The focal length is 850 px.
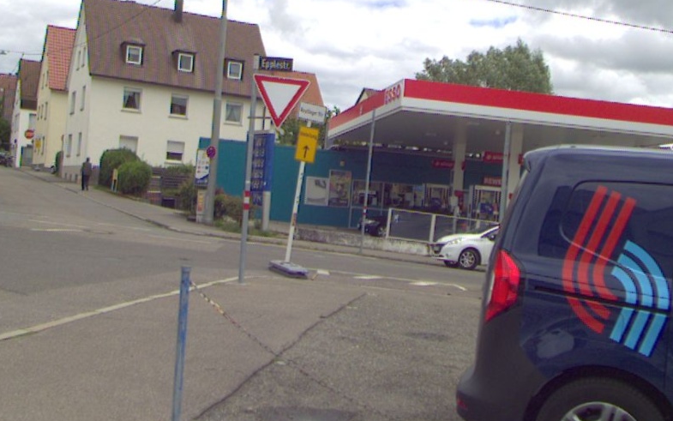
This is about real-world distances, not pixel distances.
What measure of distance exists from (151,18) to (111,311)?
5137 centimetres

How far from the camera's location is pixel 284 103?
12.2 meters

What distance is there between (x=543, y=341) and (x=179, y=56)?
172 ft

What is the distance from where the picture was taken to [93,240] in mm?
16630

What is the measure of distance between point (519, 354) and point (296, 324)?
4303 millimetres

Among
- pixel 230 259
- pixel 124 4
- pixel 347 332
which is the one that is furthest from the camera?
pixel 124 4

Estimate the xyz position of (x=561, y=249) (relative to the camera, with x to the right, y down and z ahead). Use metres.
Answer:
(1.14, 0.19, 4.35)

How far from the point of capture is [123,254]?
49.4ft

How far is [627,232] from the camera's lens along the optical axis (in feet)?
14.0

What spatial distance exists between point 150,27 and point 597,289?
5515 centimetres

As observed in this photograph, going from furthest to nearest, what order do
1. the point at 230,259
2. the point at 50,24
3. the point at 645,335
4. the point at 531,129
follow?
1. the point at 50,24
2. the point at 531,129
3. the point at 230,259
4. the point at 645,335

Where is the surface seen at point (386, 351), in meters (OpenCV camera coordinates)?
(0.44, 1.23, 7.71)

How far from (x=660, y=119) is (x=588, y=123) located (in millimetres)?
2693

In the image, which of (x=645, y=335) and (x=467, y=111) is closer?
(x=645, y=335)

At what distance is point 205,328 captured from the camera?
7582 mm

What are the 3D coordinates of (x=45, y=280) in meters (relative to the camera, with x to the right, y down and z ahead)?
(-3.57, 0.83, 10.21)

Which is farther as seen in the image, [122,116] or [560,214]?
[122,116]

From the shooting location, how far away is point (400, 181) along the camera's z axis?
4370cm

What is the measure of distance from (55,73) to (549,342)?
71.8 metres

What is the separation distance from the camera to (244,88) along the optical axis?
55.9 m

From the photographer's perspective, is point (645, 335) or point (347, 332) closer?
point (645, 335)

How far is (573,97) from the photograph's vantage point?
97.5 feet

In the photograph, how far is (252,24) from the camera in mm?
60840
